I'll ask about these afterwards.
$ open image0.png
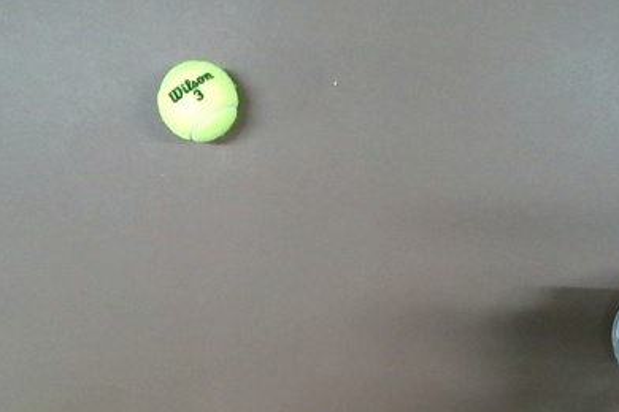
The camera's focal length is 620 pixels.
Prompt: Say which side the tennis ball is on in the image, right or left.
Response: Left

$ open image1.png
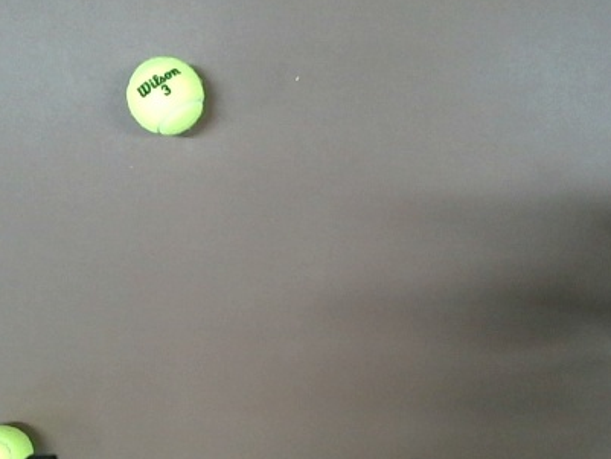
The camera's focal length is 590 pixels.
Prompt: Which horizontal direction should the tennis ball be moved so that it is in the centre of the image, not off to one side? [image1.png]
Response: Right

